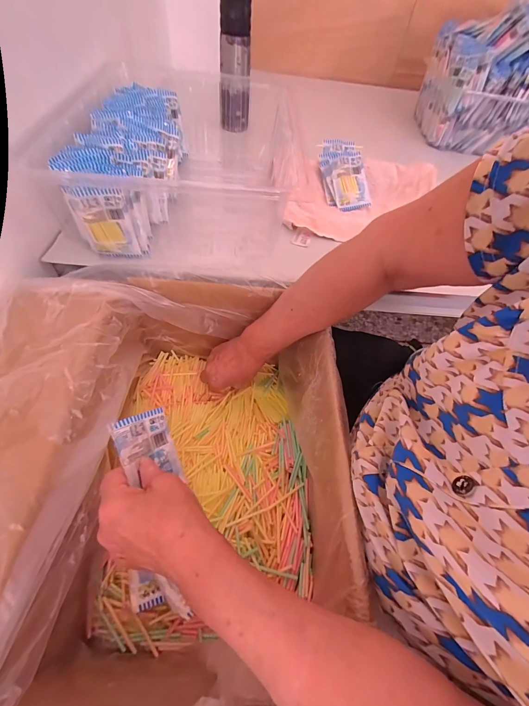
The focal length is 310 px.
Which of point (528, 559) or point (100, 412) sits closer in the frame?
point (528, 559)

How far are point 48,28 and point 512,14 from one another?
39.91 inches

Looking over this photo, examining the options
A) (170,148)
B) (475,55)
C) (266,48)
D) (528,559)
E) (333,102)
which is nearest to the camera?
(528,559)

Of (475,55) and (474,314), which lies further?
(475,55)

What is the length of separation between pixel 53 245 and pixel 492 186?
0.49 metres

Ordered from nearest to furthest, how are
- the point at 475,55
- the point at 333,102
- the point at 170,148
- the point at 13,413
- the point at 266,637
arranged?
the point at 266,637 → the point at 13,413 → the point at 170,148 → the point at 475,55 → the point at 333,102

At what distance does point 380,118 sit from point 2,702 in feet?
5.75

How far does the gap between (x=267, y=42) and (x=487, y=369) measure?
1381 mm

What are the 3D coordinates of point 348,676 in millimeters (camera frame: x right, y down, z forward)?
(47, 183, 174)

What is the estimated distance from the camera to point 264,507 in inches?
15.91

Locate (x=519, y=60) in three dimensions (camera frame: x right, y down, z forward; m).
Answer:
(0.562, -0.645, 0.676)

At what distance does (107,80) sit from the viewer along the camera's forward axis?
56.3 cm

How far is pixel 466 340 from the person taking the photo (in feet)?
0.69

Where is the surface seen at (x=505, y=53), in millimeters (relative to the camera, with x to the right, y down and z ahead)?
(531, -660, 676)

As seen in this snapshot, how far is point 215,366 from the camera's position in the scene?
451 mm

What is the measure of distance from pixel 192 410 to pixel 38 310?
0.24m

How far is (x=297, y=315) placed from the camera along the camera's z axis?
0.37 metres

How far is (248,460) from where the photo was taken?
0.45 meters

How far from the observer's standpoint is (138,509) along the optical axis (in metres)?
0.24

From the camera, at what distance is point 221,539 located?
0.756ft

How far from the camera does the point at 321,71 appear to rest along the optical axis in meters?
1.13

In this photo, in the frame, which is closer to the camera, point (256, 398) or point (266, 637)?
point (266, 637)

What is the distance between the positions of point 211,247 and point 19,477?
37.0 cm
